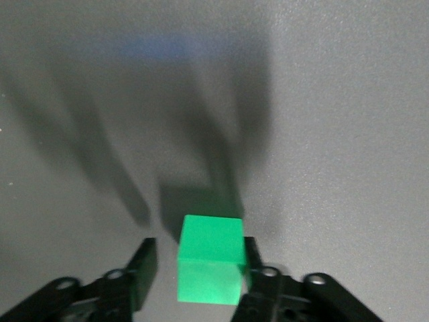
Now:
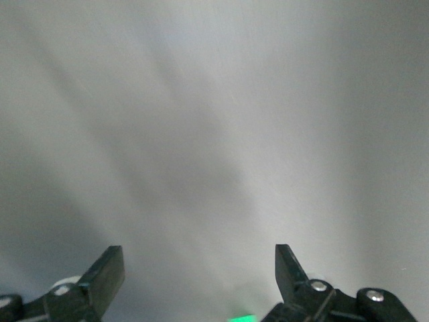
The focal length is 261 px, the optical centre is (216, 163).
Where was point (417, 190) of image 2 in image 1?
out of view
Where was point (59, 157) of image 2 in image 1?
out of view
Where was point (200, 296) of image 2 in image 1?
out of view
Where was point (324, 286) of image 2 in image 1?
on the gripper
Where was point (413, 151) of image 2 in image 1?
out of view
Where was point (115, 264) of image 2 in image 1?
on the gripper
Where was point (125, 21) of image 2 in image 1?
[360, 277]
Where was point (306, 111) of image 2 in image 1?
out of view
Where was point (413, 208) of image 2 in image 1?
out of view
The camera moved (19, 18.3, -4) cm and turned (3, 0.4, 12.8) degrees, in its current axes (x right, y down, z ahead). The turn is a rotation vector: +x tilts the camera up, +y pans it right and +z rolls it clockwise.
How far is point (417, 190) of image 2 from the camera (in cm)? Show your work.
Same point in image 1: out of view, so can't triangulate
Depth ≈ 31.2 cm
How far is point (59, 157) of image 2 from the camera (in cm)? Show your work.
Same point in image 1: out of view, so can't triangulate
Depth ≈ 25.8 cm
